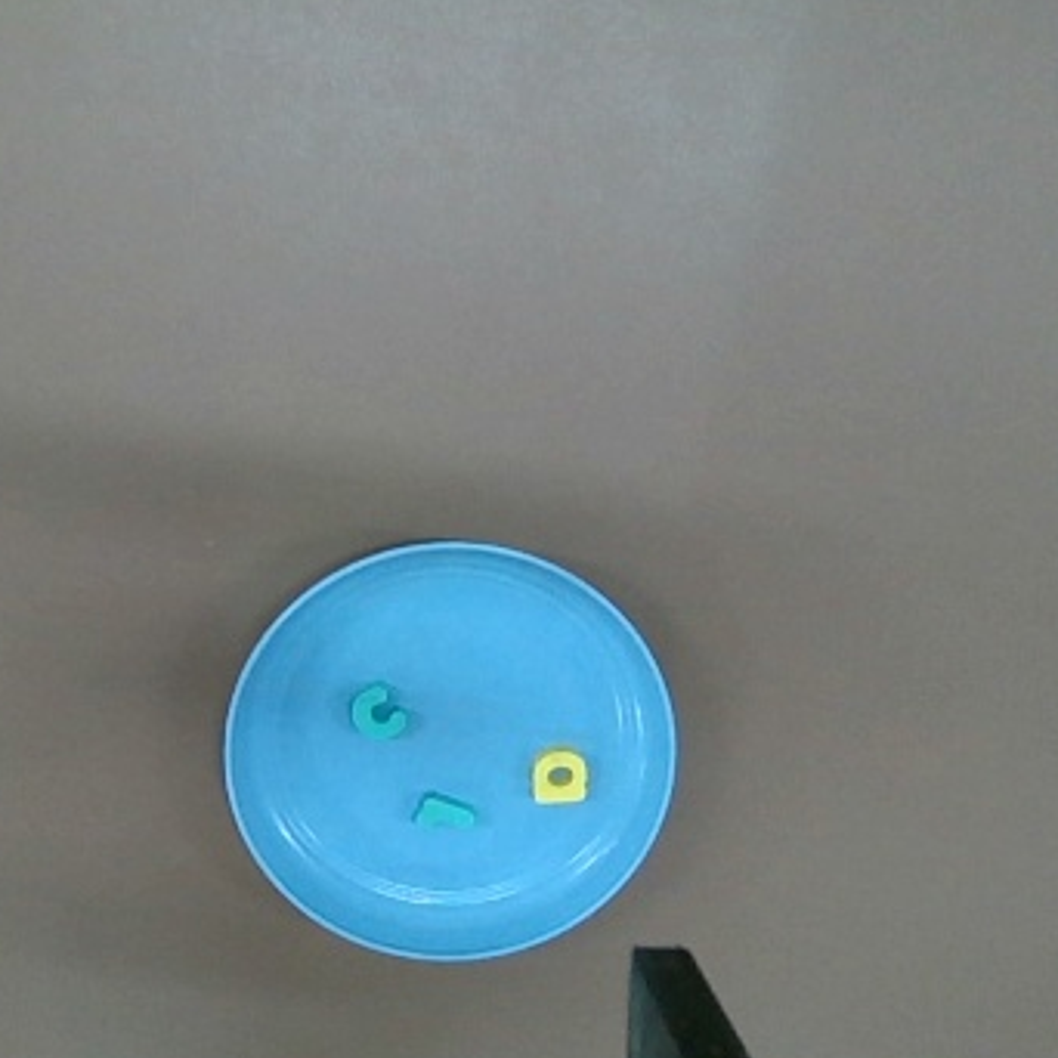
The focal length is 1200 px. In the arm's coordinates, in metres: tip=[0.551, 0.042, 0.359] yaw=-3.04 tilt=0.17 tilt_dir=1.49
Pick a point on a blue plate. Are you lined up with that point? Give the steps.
Blue plate: at (335, 836)
Where the gripper would land: (360, 453)
Gap right in the picture ≈ -0.015 m
Gap up in the picture ≈ -0.176 m
Picture right, in the arm's axes = (cos(yaw), sin(yaw)) = (cos(-3.04), sin(-3.04)) = (-0.995, -0.101)
Picture up, in the arm's axes = (-sin(yaw), cos(yaw)) = (0.101, -0.995)
Move = gap right * picture right + gap up * picture up = -0.015 * (-0.995, -0.101) + (-0.176) * (0.101, -0.995) = (-0.003, 0.177) m
Goal = tip + move = (0.551, 0.042) + (-0.003, 0.177) = (0.548, 0.219) m
Distance to move = sqrt((-0.003)^2 + 0.177^2) = 0.177 m
Lined up (within 0.02 m)? 0.177 >= 0.02, so no
